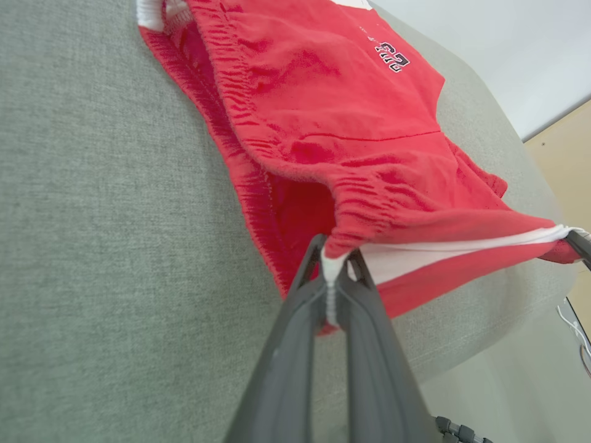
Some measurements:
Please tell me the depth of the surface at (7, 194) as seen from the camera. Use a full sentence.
The camera depth at the surface at (7, 194) is 0.121m.

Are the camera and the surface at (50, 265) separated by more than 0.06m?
Yes.

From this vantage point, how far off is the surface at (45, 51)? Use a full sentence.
The surface at (45, 51) is at a depth of 0.145m.

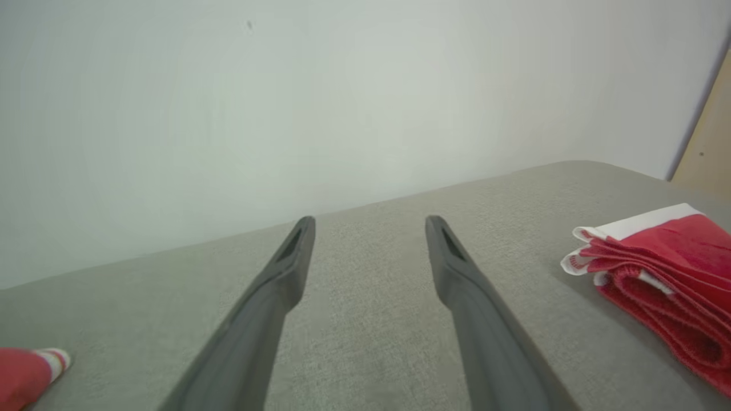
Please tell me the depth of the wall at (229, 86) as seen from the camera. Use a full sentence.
The camera depth at the wall at (229, 86) is 0.408m.

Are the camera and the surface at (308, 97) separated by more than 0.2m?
Yes.

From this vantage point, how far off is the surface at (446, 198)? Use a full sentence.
The surface at (446, 198) is at a depth of 0.401m.

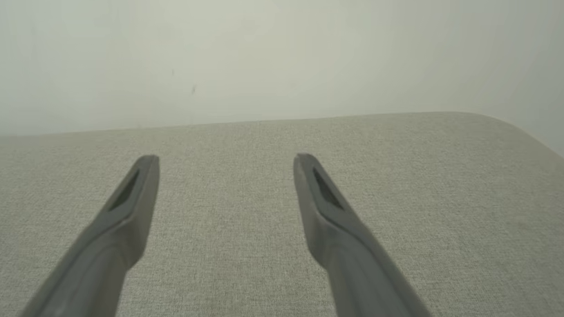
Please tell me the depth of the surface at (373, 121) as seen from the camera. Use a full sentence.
The camera depth at the surface at (373, 121) is 0.460m.

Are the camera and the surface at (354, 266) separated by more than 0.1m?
No.

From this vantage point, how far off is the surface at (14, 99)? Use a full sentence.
The surface at (14, 99) is at a depth of 0.566m.

